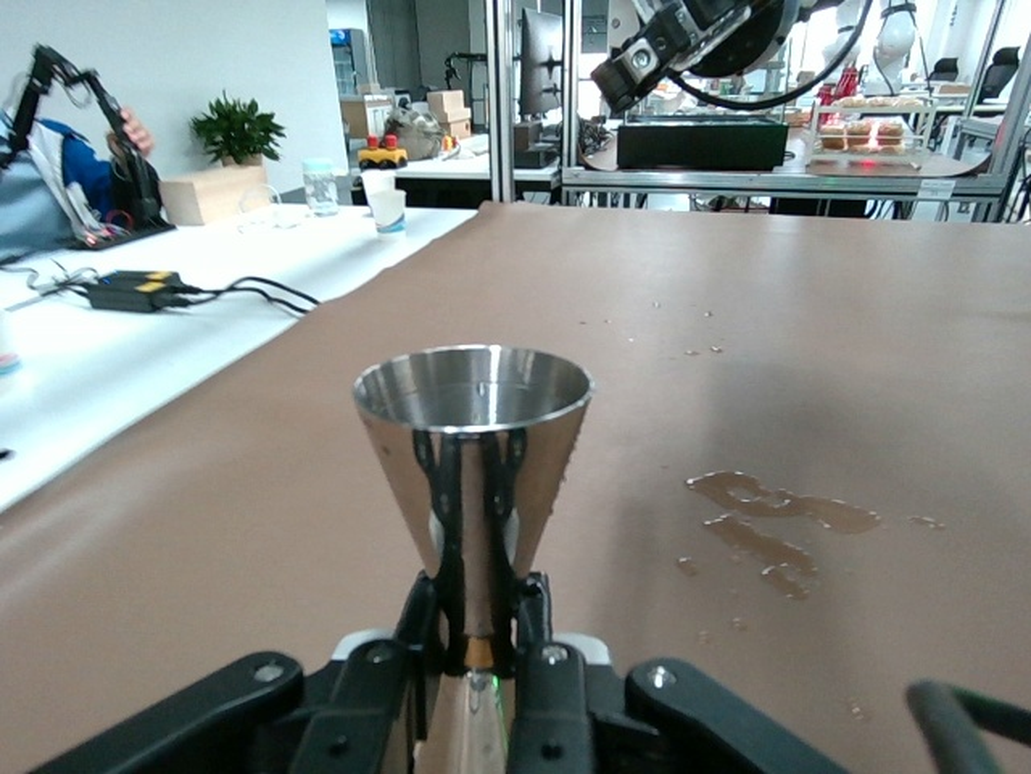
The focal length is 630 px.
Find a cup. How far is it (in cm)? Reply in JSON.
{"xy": [384, 202], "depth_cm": 116.7}
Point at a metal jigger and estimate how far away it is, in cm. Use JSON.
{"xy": [467, 447], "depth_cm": 10.4}
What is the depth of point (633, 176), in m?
1.829
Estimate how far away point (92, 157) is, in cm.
131.8
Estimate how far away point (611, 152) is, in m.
2.181
